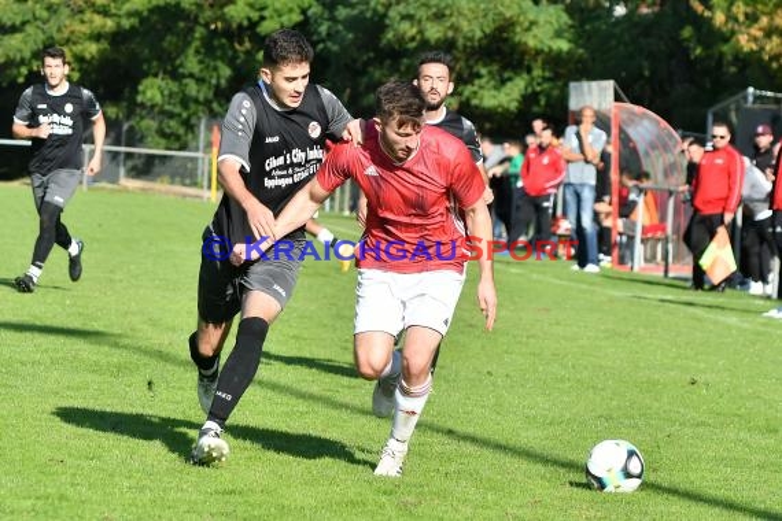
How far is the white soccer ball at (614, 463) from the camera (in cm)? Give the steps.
Endpoints: (585, 466), (644, 466)
Physical size ≈ 26.9 cm
Size in pixels = 644 - 585 = 59 px
Focal length ≈ 2820 px
Distance from the camera = focal length × physical size / size in pixels = 2820 × 26.9 / 59 = 1285.7 cm
